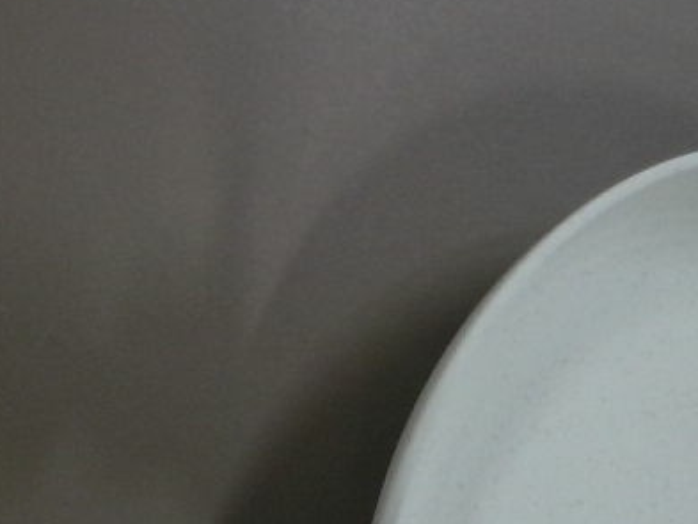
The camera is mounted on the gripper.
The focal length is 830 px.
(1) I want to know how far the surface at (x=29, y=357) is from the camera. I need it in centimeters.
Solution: 16.0 cm.
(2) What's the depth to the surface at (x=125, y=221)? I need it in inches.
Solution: 6.6 in.
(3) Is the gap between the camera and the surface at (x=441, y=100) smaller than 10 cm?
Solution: No.
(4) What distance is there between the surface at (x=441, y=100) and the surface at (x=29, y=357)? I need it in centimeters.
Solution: 10.9 cm.
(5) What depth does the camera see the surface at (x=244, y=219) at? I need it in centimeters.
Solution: 17.7 cm.
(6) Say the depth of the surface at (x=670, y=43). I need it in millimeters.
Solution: 226 mm.
